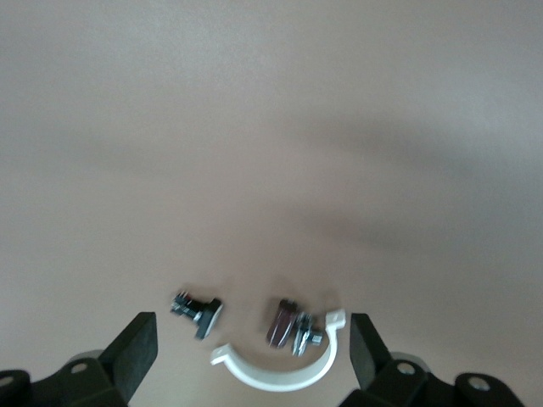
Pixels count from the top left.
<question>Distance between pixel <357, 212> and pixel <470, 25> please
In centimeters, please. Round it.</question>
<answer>22 centimeters</answer>
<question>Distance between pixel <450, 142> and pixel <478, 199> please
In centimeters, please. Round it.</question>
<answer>8 centimeters</answer>
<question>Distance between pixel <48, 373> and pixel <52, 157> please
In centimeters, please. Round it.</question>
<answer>36 centimeters</answer>
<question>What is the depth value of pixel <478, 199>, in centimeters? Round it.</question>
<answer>38 centimeters</answer>
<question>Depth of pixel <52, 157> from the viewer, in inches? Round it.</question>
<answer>16 inches</answer>
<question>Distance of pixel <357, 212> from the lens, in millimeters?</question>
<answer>397 millimeters</answer>
